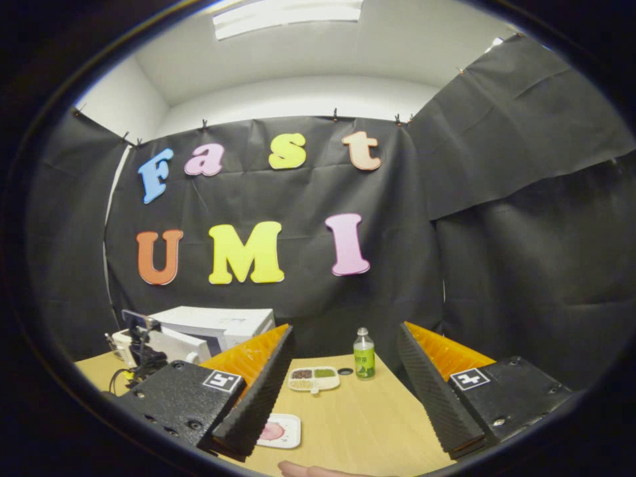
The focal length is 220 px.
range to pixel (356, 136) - 101.3 centimeters
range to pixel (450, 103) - 65.4 centimeters
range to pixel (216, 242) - 89.6 centimeters
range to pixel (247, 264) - 88.5 centimeters
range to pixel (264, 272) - 87.4 centimeters
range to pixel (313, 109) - 112.5 centimeters
